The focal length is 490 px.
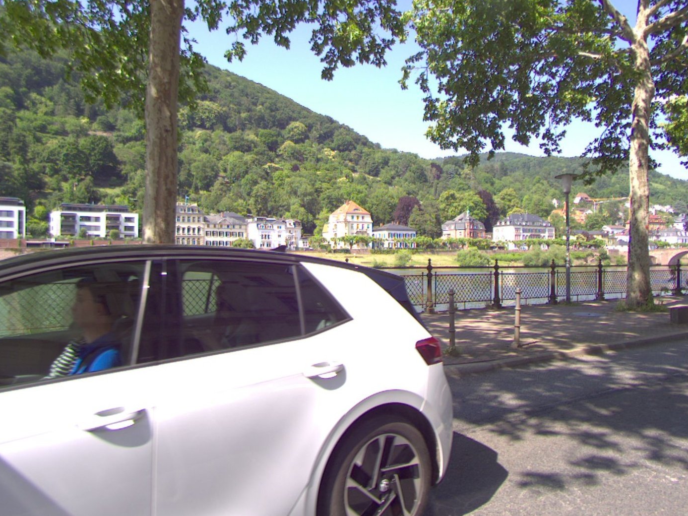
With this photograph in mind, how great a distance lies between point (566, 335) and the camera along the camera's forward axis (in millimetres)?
8726

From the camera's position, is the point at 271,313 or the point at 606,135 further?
the point at 606,135

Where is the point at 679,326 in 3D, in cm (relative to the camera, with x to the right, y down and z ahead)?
(641, 125, 991)

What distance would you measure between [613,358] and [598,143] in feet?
44.4

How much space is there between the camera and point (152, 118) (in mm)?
6480

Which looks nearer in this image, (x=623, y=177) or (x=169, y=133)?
(x=169, y=133)

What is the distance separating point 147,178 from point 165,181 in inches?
9.4

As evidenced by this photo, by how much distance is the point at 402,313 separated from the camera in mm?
2817

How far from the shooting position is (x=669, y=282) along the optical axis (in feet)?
64.7

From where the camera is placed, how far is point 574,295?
16.6 metres

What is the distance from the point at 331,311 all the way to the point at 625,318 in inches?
391

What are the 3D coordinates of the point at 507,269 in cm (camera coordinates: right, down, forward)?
(458, 31, 1419)

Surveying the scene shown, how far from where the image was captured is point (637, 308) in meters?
12.4

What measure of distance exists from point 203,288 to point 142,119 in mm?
4914

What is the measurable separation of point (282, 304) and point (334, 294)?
1.72 ft

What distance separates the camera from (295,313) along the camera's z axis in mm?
3504

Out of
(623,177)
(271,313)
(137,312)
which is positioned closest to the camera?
(137,312)

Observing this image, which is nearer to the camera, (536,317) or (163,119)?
(163,119)

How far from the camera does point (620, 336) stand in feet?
28.5

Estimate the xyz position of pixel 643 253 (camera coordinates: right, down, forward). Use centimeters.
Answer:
(775, -13, 1333)

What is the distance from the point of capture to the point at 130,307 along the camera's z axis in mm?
2907

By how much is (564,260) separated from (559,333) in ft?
21.6

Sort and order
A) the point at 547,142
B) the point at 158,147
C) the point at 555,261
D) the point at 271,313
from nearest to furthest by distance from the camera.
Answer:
the point at 271,313, the point at 158,147, the point at 555,261, the point at 547,142
